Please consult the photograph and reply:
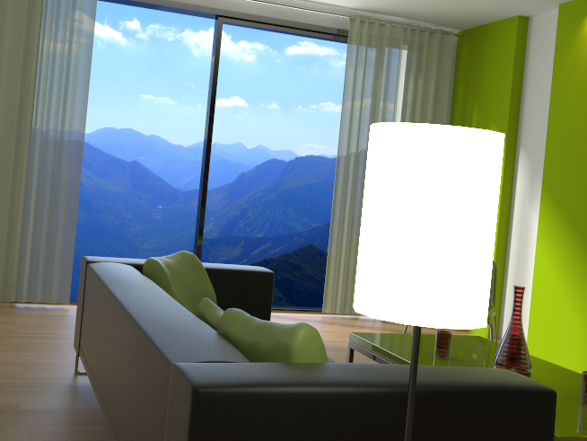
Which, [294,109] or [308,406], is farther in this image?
[294,109]

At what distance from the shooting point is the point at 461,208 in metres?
1.56

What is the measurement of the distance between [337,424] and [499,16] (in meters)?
5.33

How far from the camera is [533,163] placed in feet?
20.6

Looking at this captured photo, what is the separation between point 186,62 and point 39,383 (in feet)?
30.4

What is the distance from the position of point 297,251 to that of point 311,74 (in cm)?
286

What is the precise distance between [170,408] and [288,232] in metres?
10.9

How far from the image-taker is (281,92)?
1285cm

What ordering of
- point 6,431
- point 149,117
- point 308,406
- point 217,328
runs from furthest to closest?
point 149,117 > point 6,431 > point 217,328 > point 308,406

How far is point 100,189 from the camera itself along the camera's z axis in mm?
12309

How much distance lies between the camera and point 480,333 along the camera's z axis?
6.64 meters

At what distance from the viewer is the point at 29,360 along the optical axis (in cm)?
439

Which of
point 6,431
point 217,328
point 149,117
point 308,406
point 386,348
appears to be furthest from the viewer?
point 149,117

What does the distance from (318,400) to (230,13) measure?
5086 mm

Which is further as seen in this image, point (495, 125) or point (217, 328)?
point (495, 125)

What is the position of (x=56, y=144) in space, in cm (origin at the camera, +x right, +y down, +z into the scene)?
(-181, -58, 600)

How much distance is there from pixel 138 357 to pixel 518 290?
1820 millimetres

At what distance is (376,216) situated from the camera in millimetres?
1625

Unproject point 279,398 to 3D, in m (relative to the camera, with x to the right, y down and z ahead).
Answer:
(-0.03, 0.41, 1.88)

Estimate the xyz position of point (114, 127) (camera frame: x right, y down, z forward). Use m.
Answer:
(-2.79, -1.46, 12.31)

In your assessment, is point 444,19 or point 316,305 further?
point 316,305

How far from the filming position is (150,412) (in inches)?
88.8

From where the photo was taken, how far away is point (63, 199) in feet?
19.7
